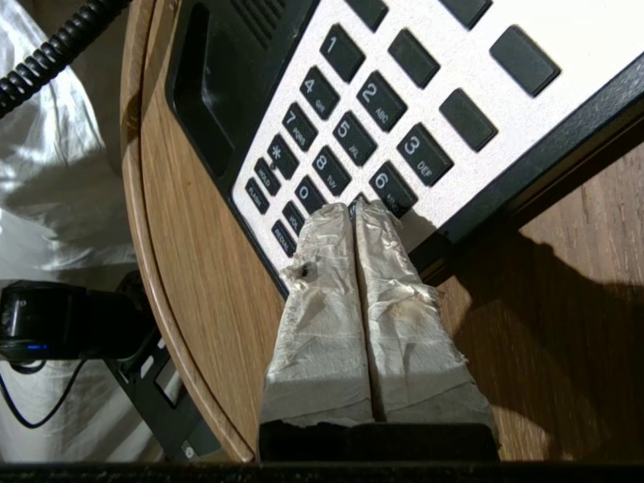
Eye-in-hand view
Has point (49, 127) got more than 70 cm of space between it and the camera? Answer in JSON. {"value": false}
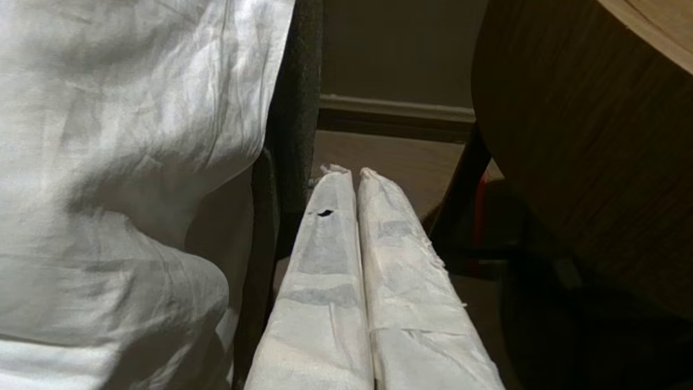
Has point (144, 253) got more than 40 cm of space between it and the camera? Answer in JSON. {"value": false}
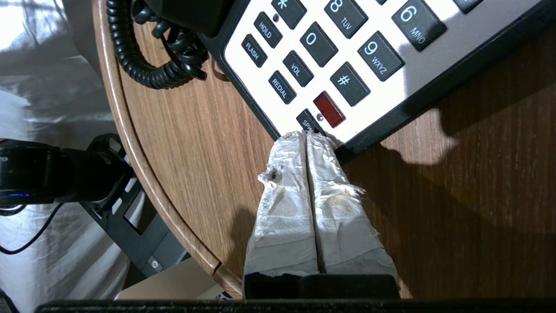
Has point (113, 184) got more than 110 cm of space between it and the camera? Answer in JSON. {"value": false}
